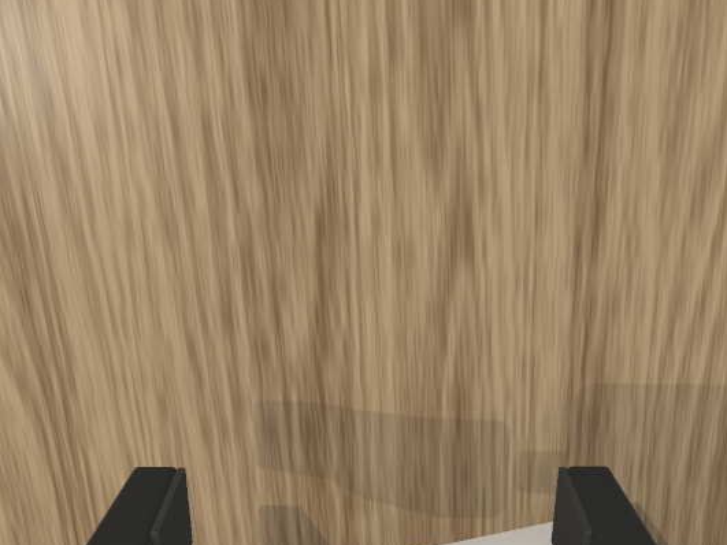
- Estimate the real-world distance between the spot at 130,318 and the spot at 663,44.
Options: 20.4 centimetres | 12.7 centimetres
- 12.7 centimetres
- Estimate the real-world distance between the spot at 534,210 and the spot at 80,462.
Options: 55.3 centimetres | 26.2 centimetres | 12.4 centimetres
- 12.4 centimetres
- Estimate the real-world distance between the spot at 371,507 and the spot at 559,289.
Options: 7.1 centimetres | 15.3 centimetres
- 7.1 centimetres
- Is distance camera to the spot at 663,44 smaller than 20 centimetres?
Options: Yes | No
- Yes
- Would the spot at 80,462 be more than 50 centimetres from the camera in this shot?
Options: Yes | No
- No
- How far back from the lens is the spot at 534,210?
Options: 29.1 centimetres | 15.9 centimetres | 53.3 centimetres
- 15.9 centimetres
